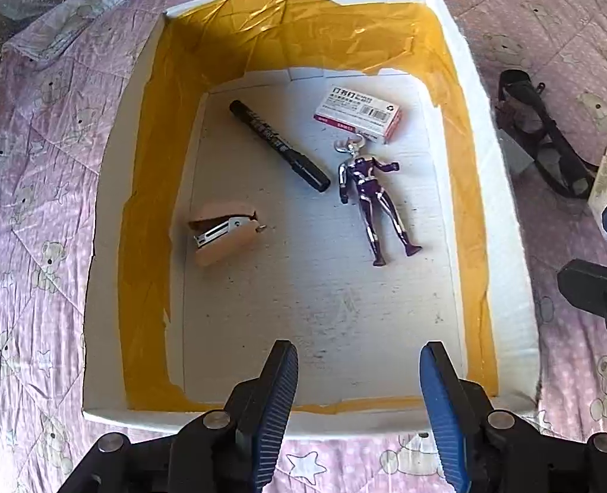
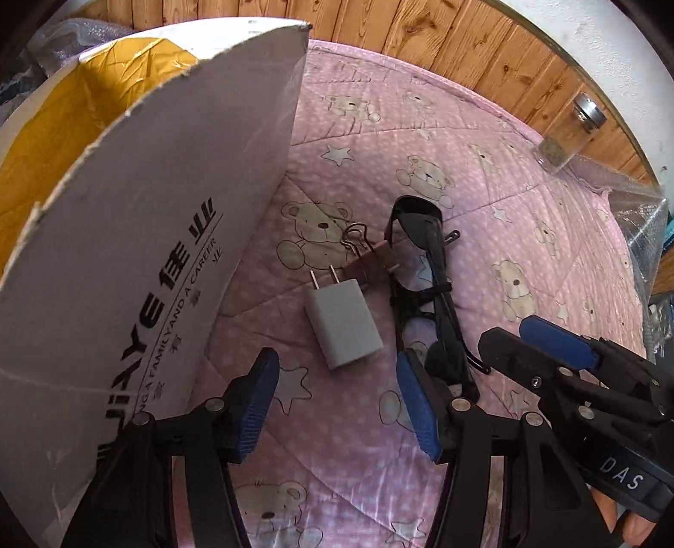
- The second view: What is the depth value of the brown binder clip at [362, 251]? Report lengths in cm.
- 18cm
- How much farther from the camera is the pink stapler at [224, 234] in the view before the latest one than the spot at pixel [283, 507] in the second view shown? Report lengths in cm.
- 18cm
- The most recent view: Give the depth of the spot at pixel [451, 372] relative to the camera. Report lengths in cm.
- 14cm
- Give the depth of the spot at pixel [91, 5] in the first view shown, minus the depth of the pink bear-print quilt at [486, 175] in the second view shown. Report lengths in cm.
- 18cm
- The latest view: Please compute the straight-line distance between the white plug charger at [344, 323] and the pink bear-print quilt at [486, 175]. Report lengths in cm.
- 27cm
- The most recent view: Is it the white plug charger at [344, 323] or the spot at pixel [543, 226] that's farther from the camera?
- the spot at pixel [543, 226]
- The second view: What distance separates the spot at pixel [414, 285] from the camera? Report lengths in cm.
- 18cm
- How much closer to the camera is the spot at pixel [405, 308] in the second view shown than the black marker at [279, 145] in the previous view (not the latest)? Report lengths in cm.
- 15cm
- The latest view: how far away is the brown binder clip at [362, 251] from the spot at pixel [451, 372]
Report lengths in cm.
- 10cm
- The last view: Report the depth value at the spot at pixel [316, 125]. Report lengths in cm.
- 23cm
